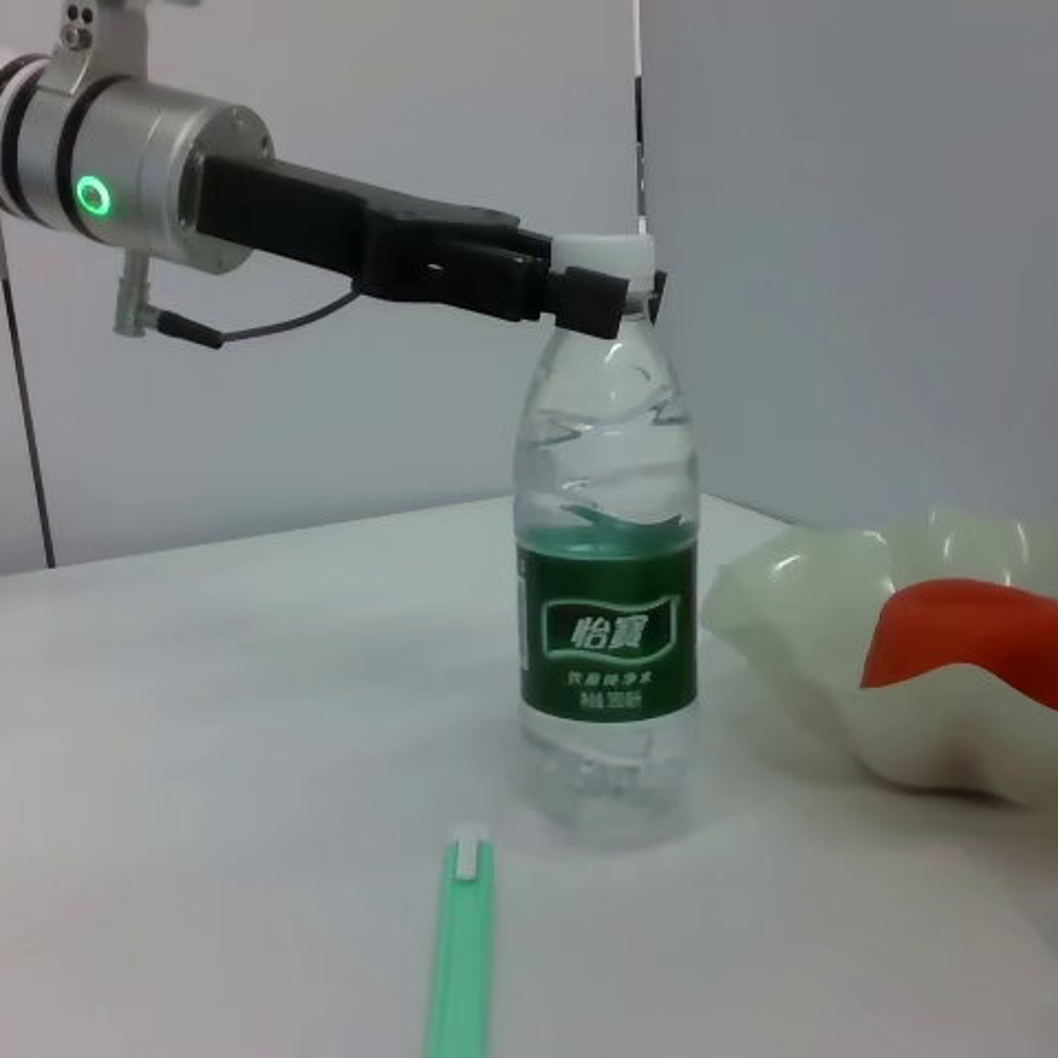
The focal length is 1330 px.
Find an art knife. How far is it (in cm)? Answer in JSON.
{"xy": [459, 948], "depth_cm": 37.1}
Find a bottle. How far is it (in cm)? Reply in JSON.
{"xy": [607, 596], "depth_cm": 42.0}
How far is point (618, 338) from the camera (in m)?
0.41
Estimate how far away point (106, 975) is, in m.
0.38
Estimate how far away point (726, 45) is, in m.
0.79
